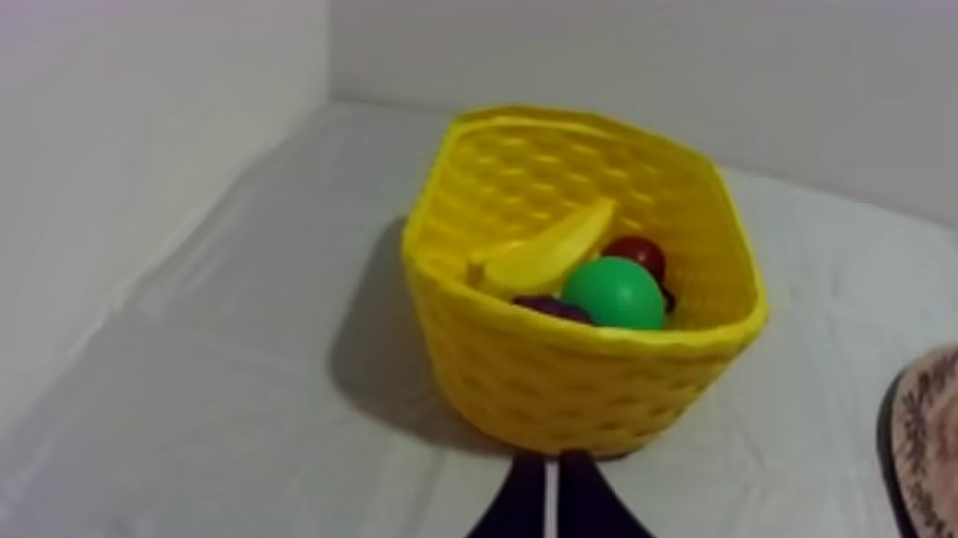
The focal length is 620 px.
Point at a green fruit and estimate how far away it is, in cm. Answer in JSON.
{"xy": [611, 287], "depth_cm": 36.1}
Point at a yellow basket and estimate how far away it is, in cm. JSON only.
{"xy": [558, 383], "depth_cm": 28.5}
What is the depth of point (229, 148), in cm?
51.5
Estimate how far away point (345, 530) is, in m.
0.286
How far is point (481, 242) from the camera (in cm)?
43.4
